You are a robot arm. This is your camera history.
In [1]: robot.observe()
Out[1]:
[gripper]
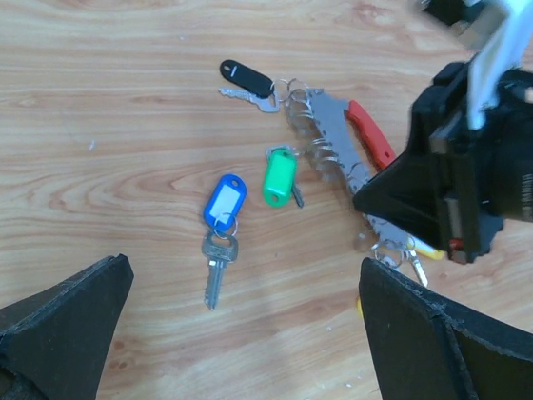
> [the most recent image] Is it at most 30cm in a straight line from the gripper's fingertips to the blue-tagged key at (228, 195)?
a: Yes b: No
a: Yes
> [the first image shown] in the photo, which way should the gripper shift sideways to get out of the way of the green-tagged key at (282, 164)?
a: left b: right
a: left
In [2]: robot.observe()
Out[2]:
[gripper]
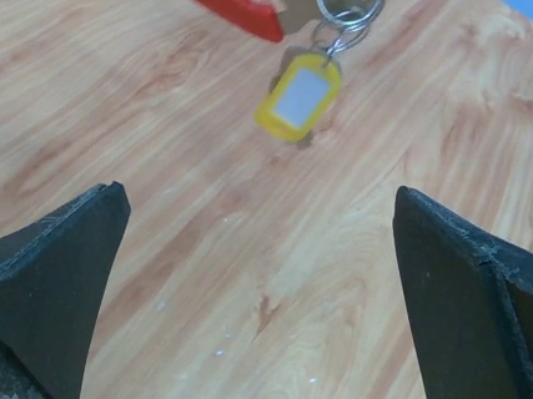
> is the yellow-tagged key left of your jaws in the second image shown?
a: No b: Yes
a: No
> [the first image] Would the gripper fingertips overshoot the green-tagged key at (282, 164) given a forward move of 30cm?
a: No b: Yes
b: Yes
